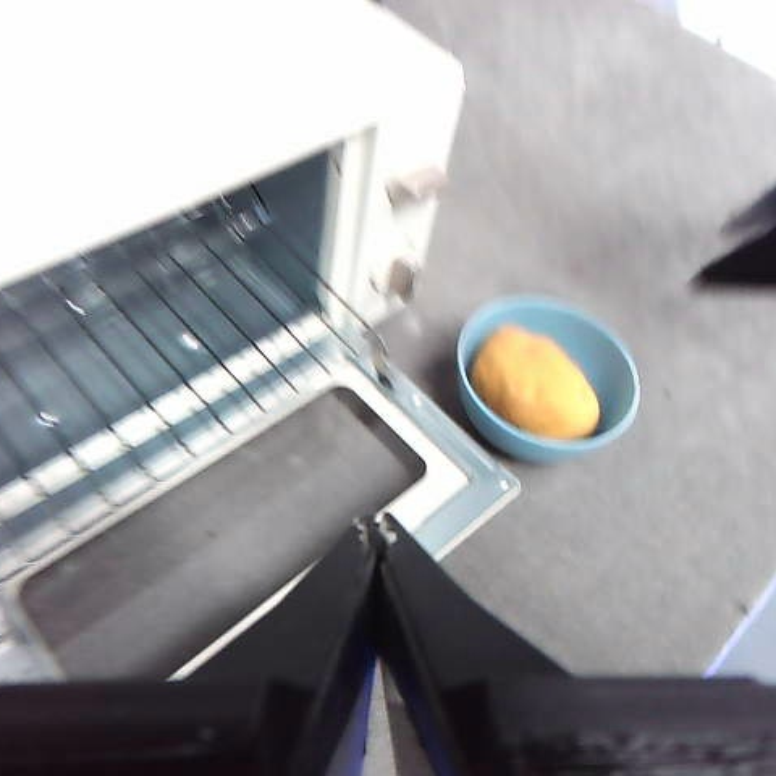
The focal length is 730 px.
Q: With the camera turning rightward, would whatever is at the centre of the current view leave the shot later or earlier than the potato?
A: earlier
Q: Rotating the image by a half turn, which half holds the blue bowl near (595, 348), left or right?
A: left
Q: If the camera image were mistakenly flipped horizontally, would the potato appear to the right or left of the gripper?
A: left
